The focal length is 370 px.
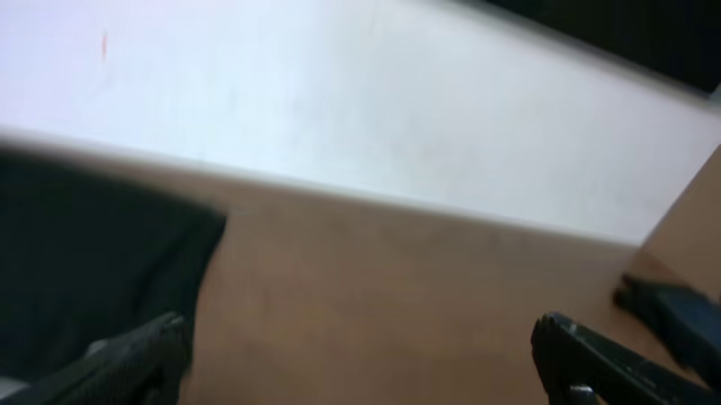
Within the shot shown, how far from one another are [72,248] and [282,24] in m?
0.402

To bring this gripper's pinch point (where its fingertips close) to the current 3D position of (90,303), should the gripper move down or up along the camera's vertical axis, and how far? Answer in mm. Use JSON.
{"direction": "down", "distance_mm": 43}

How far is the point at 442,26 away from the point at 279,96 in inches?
11.18

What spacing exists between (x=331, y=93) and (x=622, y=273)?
72.4 cm

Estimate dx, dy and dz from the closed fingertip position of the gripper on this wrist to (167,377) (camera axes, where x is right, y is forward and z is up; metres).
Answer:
(-0.044, -0.011, -0.007)

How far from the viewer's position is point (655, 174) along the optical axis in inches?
33.52

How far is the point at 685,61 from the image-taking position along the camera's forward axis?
725 millimetres

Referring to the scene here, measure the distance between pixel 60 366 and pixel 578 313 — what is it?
2.200 ft

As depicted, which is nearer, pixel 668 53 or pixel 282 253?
pixel 282 253

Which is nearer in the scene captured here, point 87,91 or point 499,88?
point 87,91

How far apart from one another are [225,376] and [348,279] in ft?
0.670

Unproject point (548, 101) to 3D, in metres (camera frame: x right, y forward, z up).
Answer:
(0.354, 0.694, 0.194)

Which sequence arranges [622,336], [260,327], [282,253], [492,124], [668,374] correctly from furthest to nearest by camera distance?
[492,124]
[622,336]
[282,253]
[260,327]
[668,374]

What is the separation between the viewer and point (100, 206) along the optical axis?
0.355 metres

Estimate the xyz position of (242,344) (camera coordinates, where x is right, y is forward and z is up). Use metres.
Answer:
(-0.119, 0.362, -0.141)

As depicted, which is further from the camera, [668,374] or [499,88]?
[499,88]

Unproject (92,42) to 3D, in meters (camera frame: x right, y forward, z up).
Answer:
(-0.374, 0.502, 0.224)

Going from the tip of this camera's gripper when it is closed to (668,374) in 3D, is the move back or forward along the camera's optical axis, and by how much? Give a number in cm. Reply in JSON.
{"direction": "back", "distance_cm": 3.1}

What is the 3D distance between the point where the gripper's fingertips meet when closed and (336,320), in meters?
0.349

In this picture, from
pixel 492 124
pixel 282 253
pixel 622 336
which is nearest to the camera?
pixel 282 253

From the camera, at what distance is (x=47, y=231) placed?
0.309m

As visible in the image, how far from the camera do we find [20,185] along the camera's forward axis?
335 mm

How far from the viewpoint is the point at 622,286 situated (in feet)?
2.409

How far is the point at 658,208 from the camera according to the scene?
916 mm

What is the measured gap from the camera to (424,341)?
0.441 meters

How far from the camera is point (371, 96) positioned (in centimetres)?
62.0

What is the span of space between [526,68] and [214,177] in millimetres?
578
